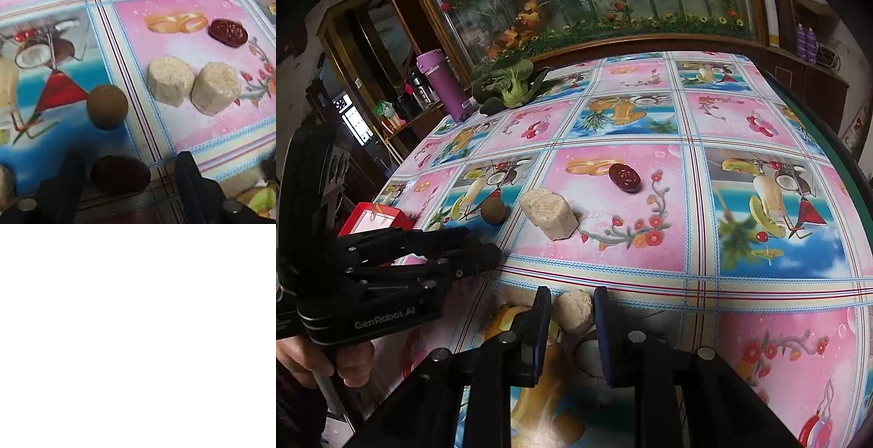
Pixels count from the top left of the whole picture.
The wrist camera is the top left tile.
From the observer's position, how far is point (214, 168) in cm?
13.2

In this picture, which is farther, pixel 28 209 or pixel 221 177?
pixel 221 177

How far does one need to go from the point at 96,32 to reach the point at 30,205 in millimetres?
128

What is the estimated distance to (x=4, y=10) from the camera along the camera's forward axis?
0.170m

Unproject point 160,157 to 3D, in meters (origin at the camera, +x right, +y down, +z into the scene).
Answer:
(0.012, 0.024, 0.132)

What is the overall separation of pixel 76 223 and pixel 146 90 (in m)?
0.085

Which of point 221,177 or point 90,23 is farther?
point 90,23

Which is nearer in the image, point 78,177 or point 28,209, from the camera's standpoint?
point 28,209

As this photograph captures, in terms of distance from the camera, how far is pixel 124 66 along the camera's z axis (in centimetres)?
15.7

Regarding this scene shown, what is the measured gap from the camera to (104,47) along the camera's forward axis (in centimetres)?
16.2

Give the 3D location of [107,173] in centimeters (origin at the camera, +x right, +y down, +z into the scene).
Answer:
(-1.4, 2.8, 11.1)

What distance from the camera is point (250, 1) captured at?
21.5 cm

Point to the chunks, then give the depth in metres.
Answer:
(216, 88), 0.126 metres

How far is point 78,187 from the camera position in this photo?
0.101m

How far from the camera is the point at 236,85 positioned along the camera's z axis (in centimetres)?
13.1

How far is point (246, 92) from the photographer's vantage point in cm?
16.0

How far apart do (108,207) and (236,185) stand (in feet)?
0.230
